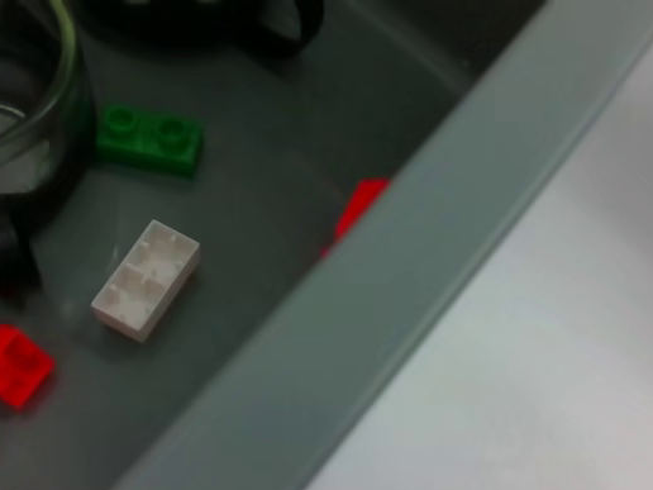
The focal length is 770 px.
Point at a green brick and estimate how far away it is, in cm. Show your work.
Location: (149, 138)
Opposite edges: (98, 130), (200, 150)
Apparent span = √((200 − 98)² + (150 − 130)²) = 104 px
Actual span ≈ 3.2 cm
Distance = focal length × actual span / apparent span = 770 × 3.2 / 104 = 23.7 cm
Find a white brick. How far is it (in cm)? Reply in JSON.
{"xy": [147, 280], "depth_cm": 21.8}
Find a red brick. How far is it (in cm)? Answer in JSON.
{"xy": [9, 365], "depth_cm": 20.4}
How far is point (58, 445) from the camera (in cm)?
20.9
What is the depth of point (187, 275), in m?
0.226
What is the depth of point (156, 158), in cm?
24.1
